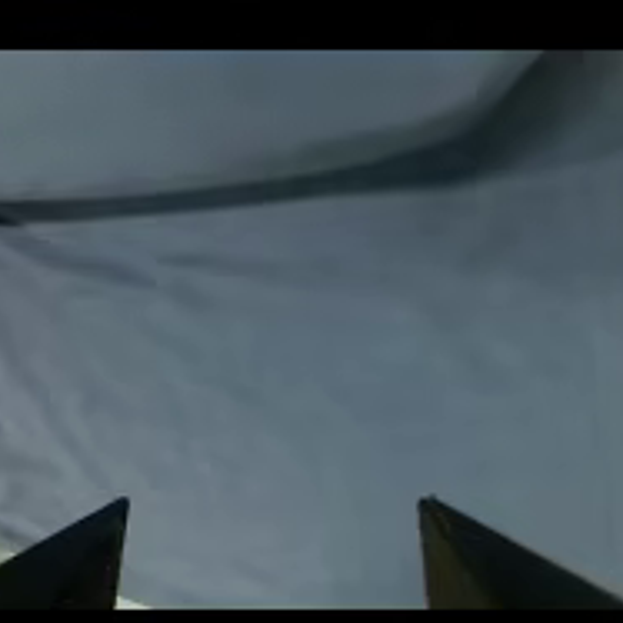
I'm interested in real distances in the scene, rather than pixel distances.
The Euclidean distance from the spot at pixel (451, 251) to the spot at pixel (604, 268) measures 40 mm.
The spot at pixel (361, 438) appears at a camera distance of 252 mm.
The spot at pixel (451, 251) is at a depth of 213 mm.
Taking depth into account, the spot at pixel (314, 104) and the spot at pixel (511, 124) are 56 mm apart.
